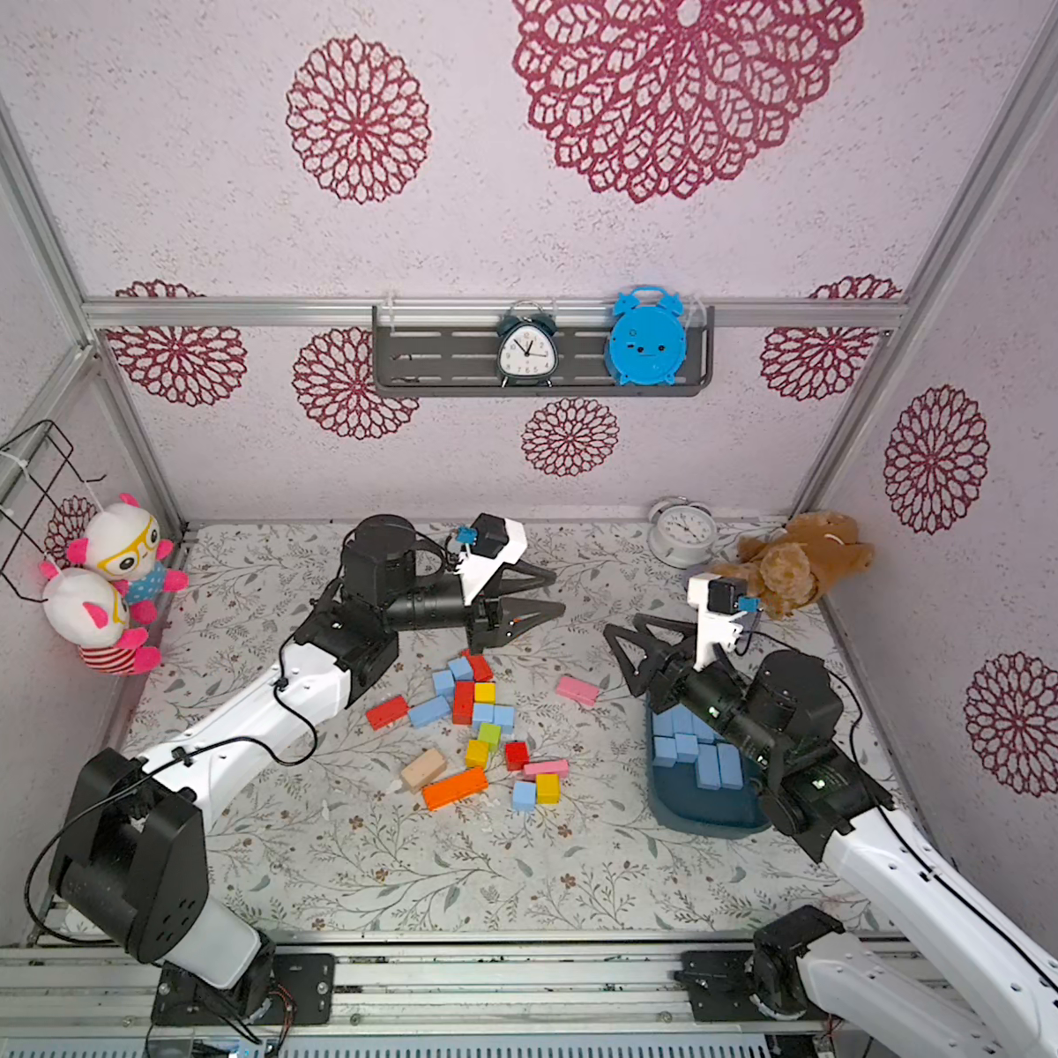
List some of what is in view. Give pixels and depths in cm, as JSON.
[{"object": "dark green alarm clock", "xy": [527, 352], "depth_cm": 92.0}, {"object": "white pink plush toy", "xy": [85, 608], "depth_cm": 84.2}, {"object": "white plush with glasses", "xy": [123, 541], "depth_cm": 95.4}, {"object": "blue alarm clock", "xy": [646, 346], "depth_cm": 91.7}, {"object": "long orange block", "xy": [450, 791], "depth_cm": 90.7}, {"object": "natural wood long block", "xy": [424, 770], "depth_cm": 90.6}]
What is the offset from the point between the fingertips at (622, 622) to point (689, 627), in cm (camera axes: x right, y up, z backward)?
6.5, -0.4, 2.7
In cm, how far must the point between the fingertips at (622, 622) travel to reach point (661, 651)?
9.2
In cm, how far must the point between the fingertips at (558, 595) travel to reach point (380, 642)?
20.1
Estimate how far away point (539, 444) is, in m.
1.166
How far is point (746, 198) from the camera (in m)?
0.845
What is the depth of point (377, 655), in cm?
60.7
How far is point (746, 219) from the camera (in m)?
0.867
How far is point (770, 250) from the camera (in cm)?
90.3
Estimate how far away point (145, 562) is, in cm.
98.9
